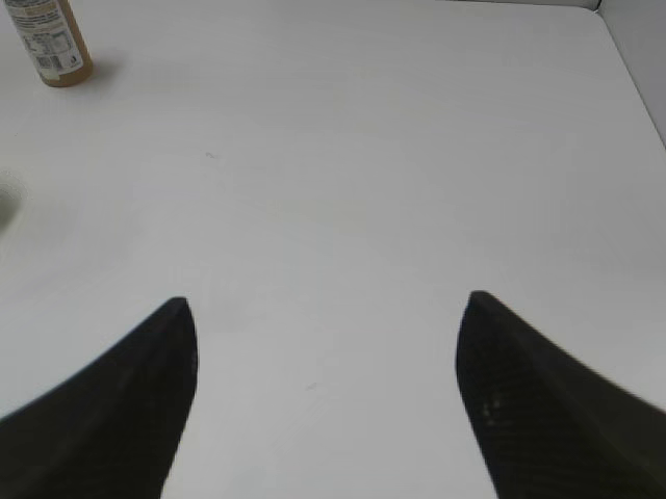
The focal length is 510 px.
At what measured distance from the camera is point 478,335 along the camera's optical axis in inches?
4.31

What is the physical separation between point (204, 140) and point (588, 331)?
0.335 m

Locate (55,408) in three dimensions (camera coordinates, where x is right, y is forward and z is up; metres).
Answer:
(-0.040, 0.073, -0.025)

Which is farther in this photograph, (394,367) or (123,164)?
(123,164)

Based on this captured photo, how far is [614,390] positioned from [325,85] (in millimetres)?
450

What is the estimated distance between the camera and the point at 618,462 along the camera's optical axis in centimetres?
6.4

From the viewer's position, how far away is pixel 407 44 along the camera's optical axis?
0.537 m

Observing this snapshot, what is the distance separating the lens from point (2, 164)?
0.431 metres

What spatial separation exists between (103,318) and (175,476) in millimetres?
118

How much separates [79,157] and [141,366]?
15.95 inches

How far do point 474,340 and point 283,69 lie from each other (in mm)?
448

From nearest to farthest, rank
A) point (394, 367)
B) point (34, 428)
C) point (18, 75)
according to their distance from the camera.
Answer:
point (34, 428)
point (394, 367)
point (18, 75)

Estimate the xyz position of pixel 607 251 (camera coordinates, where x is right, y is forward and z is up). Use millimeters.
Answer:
(200, 378, -15)

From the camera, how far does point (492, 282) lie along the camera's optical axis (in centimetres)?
36.1

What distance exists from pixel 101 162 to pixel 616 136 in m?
0.445

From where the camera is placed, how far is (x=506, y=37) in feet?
1.784

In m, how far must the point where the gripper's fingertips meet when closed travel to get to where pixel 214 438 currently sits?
0.210

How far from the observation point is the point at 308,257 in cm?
37.4

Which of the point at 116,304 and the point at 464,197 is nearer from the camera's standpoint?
the point at 116,304

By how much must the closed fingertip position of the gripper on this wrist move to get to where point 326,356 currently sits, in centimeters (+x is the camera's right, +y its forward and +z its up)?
(-0.5, 20.6, -5.5)

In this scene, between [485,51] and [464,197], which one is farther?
[485,51]

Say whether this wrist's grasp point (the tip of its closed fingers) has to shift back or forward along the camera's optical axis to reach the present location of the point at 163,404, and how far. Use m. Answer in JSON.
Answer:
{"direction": "back", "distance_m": 0.025}

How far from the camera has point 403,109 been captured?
47.4cm

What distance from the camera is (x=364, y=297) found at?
35.4 cm

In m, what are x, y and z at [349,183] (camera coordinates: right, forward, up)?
(0.011, 0.419, 0.039)

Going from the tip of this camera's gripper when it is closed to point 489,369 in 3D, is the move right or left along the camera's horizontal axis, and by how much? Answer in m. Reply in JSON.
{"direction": "right", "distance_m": 0.033}

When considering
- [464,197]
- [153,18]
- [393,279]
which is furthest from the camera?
[153,18]
